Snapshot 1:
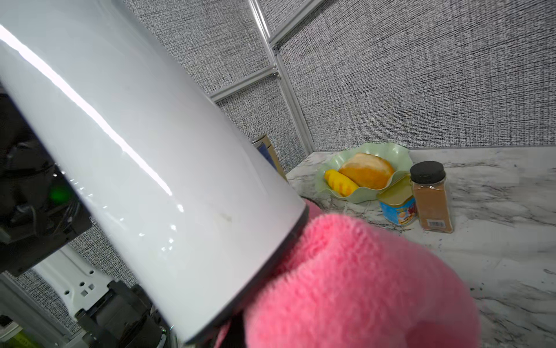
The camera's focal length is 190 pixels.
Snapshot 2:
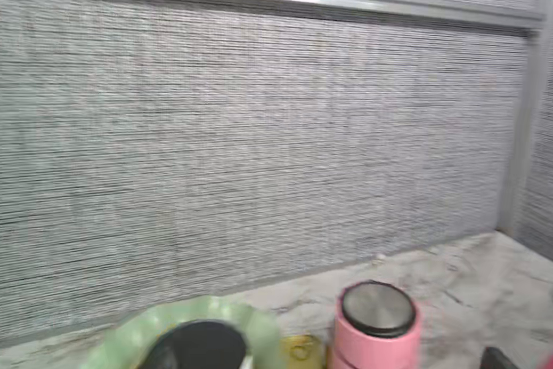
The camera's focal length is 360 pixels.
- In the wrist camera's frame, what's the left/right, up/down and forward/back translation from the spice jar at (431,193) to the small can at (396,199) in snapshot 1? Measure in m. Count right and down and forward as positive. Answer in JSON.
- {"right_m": -0.012, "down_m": 0.018, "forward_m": 0.065}
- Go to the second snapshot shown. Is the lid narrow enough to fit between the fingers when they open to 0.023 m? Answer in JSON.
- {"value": false}
